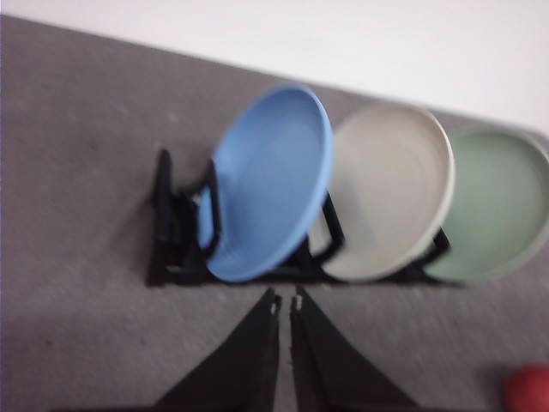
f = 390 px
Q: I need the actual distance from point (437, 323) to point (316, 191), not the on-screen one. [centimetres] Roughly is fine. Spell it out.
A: twenty-eight centimetres
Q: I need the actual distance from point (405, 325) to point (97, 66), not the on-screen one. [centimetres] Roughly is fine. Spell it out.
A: fifty-six centimetres
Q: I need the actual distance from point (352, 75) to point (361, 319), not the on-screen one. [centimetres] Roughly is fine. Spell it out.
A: fifty-four centimetres
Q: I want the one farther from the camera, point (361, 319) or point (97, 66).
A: point (97, 66)
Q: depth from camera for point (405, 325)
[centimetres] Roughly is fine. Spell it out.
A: forty-five centimetres
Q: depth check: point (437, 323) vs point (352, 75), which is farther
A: point (352, 75)
